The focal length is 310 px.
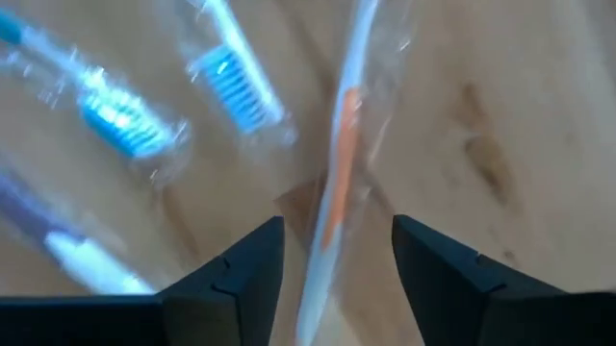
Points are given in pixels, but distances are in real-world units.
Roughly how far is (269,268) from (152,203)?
0.071 m

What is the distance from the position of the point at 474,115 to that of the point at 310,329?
0.109 meters

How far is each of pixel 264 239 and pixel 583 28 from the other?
0.130 meters

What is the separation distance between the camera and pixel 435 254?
0.247 ft

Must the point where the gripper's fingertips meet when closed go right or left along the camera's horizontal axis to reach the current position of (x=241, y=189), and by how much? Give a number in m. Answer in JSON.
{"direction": "left", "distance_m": 0.040}

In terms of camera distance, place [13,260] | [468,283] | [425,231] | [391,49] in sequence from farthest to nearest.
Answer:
1. [13,260]
2. [391,49]
3. [425,231]
4. [468,283]

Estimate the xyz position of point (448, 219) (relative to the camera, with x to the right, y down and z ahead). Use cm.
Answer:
(5.3, 1.9, 12.4)

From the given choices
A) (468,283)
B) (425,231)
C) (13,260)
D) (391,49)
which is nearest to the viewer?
(468,283)

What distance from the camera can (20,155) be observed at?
122mm

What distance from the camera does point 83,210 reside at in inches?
4.96

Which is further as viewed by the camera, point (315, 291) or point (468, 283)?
point (315, 291)

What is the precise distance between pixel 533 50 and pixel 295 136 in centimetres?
9.1

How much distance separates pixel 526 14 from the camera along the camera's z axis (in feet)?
0.355

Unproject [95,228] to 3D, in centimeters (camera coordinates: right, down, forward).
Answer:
(-9.0, 2.3, 12.7)

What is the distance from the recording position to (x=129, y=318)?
35 mm

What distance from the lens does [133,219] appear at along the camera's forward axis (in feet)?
0.416

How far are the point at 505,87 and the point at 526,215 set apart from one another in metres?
0.051

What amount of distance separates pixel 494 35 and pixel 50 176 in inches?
6.99

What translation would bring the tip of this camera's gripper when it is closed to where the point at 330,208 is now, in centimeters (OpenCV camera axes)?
(-0.4, -0.4, 1.5)

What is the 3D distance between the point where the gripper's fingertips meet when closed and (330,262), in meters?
0.027

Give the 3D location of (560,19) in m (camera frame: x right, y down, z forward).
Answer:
(0.086, -0.053, 0.108)

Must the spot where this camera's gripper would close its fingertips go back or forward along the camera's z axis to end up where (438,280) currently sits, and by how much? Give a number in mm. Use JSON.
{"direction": "back", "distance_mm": 35}

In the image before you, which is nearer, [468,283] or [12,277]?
[468,283]

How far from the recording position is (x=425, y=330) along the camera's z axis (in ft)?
0.269

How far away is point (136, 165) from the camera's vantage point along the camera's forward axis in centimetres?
12.2

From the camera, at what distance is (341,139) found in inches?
4.65

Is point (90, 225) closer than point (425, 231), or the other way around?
point (425, 231)
